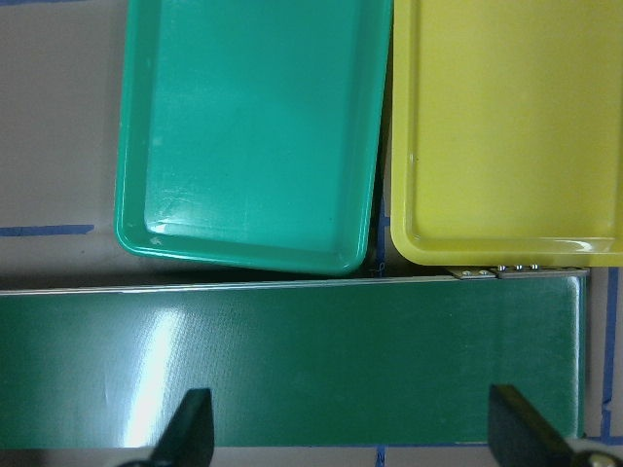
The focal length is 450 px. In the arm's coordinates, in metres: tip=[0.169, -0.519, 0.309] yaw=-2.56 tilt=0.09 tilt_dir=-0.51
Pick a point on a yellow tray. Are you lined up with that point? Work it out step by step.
Yellow tray: at (507, 138)
Where the gripper would land: (340, 290)
Offset right in the picture ≈ 0.171 m
Offset up in the picture ≈ 0.139 m
Picture right, in the arm's axes = (cos(yaw), sin(yaw)) = (cos(-2.56), sin(-2.56)) = (-0.836, -0.549)
Picture up, in the arm's axes = (-sin(yaw), cos(yaw)) = (0.549, -0.836)
Move = offset right × picture right + offset up × picture up = 0.171 × (-0.836, -0.549) + 0.139 × (0.549, -0.836) = (-0.067, -0.210) m
Target = tip + move = (0.169, -0.519) + (-0.067, -0.210) = (0.102, -0.729) m
Distance to move = √((-0.067)² + (-0.210)²) = 0.220 m
Lined up (within 0.02 m)? 0.220 ≥ 0.02, so no
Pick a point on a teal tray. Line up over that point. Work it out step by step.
Teal tray: at (254, 97)
Where the gripper would land: (340, 290)
Offset right in the picture ≈ -0.081 m
Offset up in the picture ≈ 0.188 m
Picture right, in the arm's axes = (cos(yaw), sin(yaw)) = (cos(-2.56), sin(-2.56)) = (-0.836, -0.549)
Picture up, in the arm's axes = (-sin(yaw), cos(yaw)) = (0.549, -0.836)
Move = offset right × picture right + offset up × picture up = -0.081 × (-0.836, -0.549) + 0.188 × (0.549, -0.836) = (0.171, -0.113) m
Target = tip + move = (0.169, -0.519) + (0.171, -0.113) = (0.340, -0.632) m
Distance to move = √(0.171² + (-0.113)²) = 0.205 m
Lined up before moving (within 0.02 m)? 0.205 ≥ 0.02, so no
